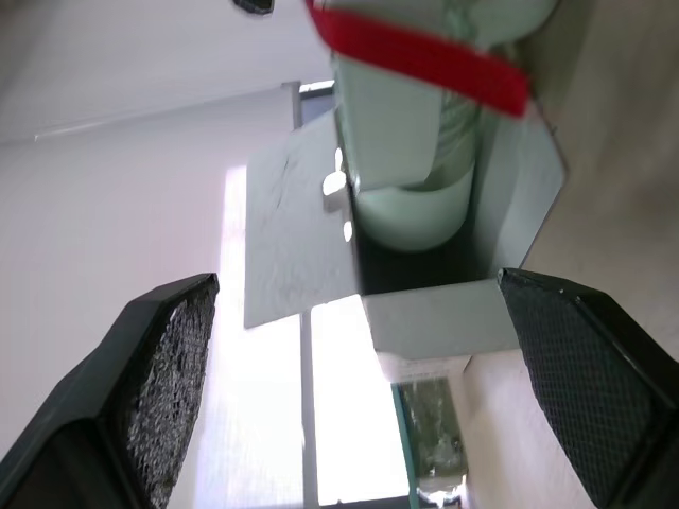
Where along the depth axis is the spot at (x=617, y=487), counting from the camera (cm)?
6.5 centimetres.
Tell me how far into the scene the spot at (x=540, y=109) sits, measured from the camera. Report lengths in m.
0.128 metres.
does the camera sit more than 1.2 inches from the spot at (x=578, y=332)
Yes.
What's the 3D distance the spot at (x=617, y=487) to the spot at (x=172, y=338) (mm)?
77 millimetres.
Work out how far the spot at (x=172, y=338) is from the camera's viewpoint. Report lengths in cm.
7.3 centimetres.
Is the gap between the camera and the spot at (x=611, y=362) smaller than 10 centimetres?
Yes.
